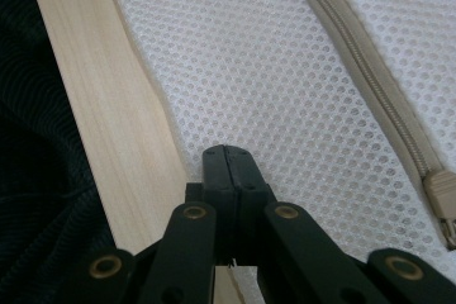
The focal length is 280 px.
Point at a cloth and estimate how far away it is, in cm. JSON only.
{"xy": [19, 221], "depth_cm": 14.5}
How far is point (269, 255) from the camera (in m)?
0.066
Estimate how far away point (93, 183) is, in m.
0.136
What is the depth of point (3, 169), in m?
0.149
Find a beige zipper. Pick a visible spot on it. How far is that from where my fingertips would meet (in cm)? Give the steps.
Where the fingertips would meet: at (221, 167), depth ~ 11.2 cm
Beige zipper: at (436, 180), depth ~ 10.0 cm
Forward = object depth - fingertip depth = 10.0 - 11.2 = -1.2 cm
Right of the fingertips ~ 7.7 cm
Down from the fingertips ~ 0.4 cm
Straight-line distance = sqrt(forward**2 + right**2 + down**2) = sqrt((-1.2)**2 + 7.7**2 + 0.4**2) = 7.8 cm
